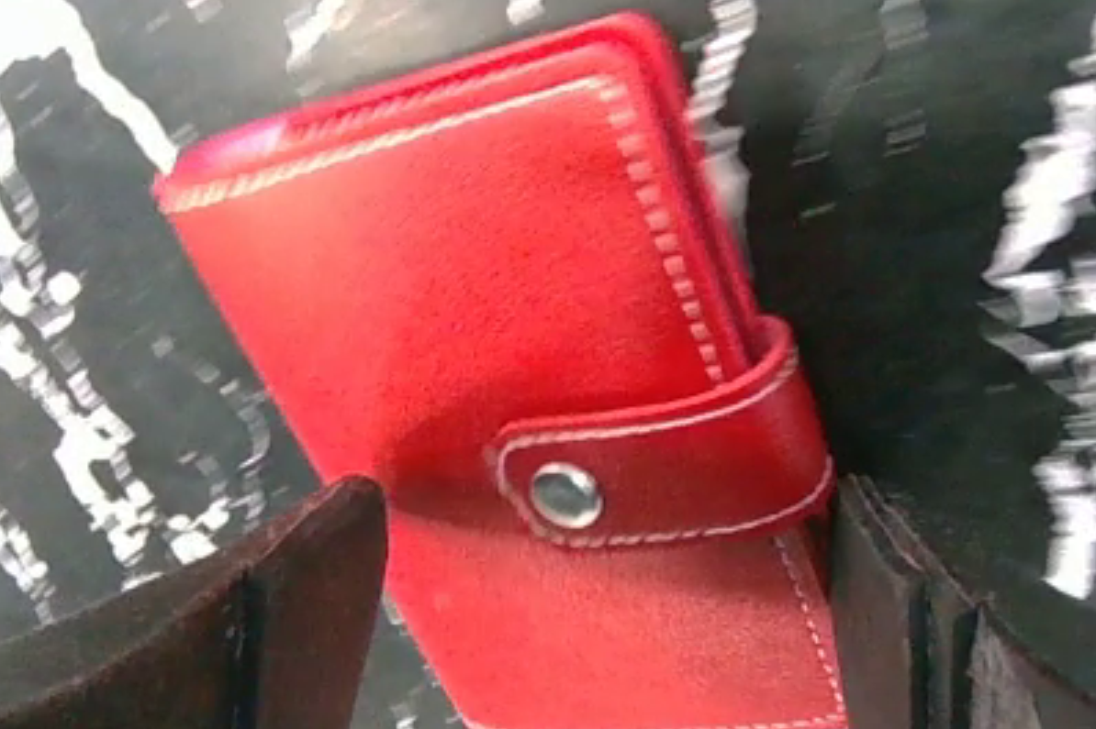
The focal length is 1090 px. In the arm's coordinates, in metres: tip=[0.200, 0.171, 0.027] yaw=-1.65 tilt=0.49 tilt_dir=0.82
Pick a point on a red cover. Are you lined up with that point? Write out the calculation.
Red cover: pixel (475, 276)
Going straight down, the gripper lands at: (603, 492)
Gap right in the image: about -0.014 m
Gap up in the image: about 0.034 m
Image right, in the arm's axes = (cos(yaw), sin(yaw)) = (cos(-1.65), sin(-1.65)) = (-0.079, -0.997)
Image up, in the arm's axes = (-sin(yaw), cos(yaw)) = (0.997, -0.079)
Move = gap right * image right + gap up * image up = -0.014 * (-0.079, -0.997) + 0.034 * (0.997, -0.079) = (0.035, 0.011) m
Goal = tip + move = (0.200, 0.171) + (0.035, 0.011) = (0.235, 0.182) m
Length of the move = sqrt(0.035^2 + 0.011^2) = 0.037 m
Lined up (within 0.02 m)? 0.037 >= 0.02, so no
